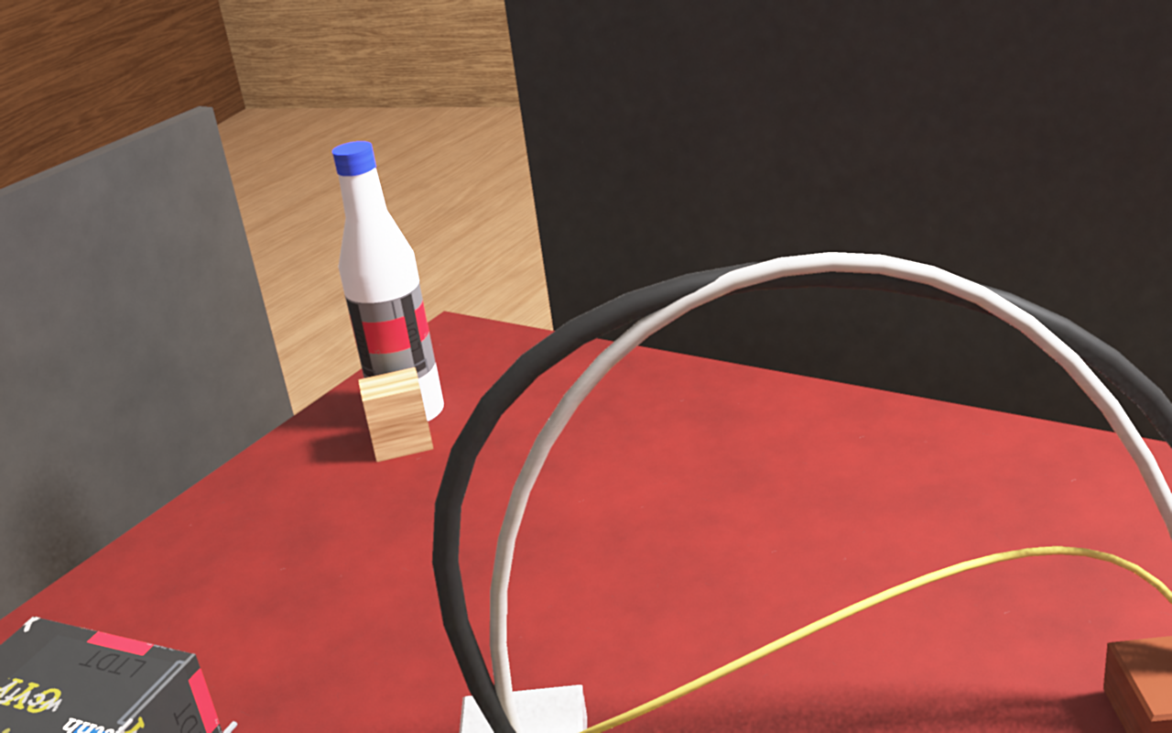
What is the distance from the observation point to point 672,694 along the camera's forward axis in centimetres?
61.9

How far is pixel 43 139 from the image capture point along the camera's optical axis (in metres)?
3.93

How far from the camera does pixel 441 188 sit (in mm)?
3798

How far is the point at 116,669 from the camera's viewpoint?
0.53 meters

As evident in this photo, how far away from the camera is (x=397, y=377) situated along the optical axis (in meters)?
1.01

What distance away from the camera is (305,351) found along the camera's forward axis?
2.94 metres

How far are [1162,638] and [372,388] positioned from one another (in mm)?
585

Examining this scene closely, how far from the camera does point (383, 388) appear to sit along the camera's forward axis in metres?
1.00

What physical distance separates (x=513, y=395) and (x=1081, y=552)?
0.31 meters

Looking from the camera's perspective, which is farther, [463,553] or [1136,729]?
[463,553]

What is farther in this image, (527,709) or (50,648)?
(527,709)

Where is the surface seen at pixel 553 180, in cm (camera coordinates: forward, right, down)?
(133.8, -3.4, -19.4)

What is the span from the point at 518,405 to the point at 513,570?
0.23 meters

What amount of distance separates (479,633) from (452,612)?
18.5 cm

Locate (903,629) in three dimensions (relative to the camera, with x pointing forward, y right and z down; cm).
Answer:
(77.0, 19.1, 15.8)

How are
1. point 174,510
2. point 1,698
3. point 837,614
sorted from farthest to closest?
point 174,510 > point 837,614 > point 1,698

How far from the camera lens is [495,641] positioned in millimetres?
648
